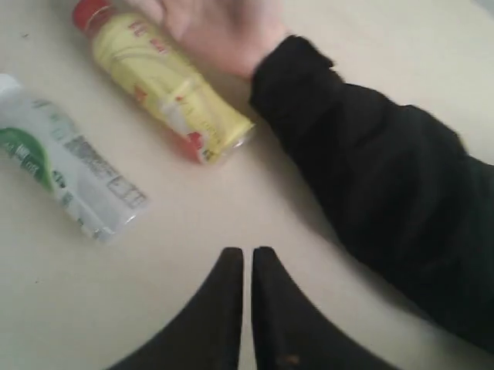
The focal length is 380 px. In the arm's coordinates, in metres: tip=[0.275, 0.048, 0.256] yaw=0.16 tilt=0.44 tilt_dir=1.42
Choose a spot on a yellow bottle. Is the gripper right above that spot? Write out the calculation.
Yellow bottle: pixel (169, 85)
Going straight down, the gripper lands at: (203, 218)
Offset right in the image ≈ -0.037 m
Offset up in the image ≈ 0.124 m
Image right, in the arm's axes = (cos(yaw), sin(yaw)) = (cos(0.16), sin(0.16)) = (0.987, 0.159)
Image up, in the arm's axes = (-sin(yaw), cos(yaw)) = (-0.159, 0.987)
Move = offset right * image right + offset up * image up = -0.037 * (0.987, 0.159) + 0.124 * (-0.159, 0.987) = (-0.056, 0.117) m
New position = tip + move = (0.275, 0.048) + (-0.056, 0.117) = (0.219, 0.165) m
Distance to move = sqrt((-0.056)^2 + 0.117^2) = 0.130 m
Lined up (within 0.02 m)? 0.130 >= 0.02, so no
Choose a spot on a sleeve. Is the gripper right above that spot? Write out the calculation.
Sleeve: pixel (387, 200)
Going straight down, the gripper lands at: (203, 218)
Offset right in the image ≈ 0.151 m
Offset up in the image ≈ 0.022 m
Image right, in the arm's axes = (cos(yaw), sin(yaw)) = (cos(0.16), sin(0.16)) = (0.987, 0.159)
Image up, in the arm's axes = (-sin(yaw), cos(yaw)) = (-0.159, 0.987)
Move = offset right * image right + offset up * image up = 0.151 * (0.987, 0.159) + 0.022 * (-0.159, 0.987) = (0.146, 0.046) m
New position = tip + move = (0.275, 0.048) + (0.146, 0.046) = (0.421, 0.094) m
Distance to move = sqrt(0.146^2 + 0.046^2) = 0.153 m
Lined up (within 0.02 m)? 0.153 >= 0.02, so no
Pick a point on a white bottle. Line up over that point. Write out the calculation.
White bottle: pixel (69, 166)
Going straight down, the gripper lands at: (203, 218)
Offset right in the image ≈ -0.116 m
Offset up in the image ≈ 0.047 m
Image right, in the arm's axes = (cos(yaw), sin(yaw)) = (cos(0.16), sin(0.16)) = (0.987, 0.159)
Image up, in the arm's axes = (-sin(yaw), cos(yaw)) = (-0.159, 0.987)
Move = offset right * image right + offset up * image up = -0.116 * (0.987, 0.159) + 0.047 * (-0.159, 0.987) = (-0.122, 0.028) m
New position = tip + move = (0.275, 0.048) + (-0.122, 0.028) = (0.153, 0.076) m
Distance to move = sqrt((-0.122)^2 + 0.028^2) = 0.125 m
Lined up before the move (within 0.02 m)? 0.125 >= 0.02, so no
